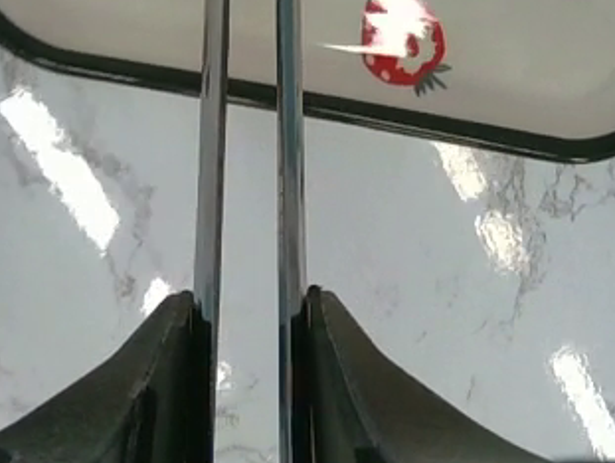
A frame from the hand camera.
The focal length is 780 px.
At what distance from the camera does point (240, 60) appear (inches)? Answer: 10.8 inches
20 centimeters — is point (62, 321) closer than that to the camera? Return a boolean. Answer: false
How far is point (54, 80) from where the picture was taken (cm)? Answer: 26.9 centimeters
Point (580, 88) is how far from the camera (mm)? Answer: 297 millimeters
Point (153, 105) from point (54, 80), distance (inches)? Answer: 1.4 inches
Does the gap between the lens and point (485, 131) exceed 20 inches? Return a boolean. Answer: false
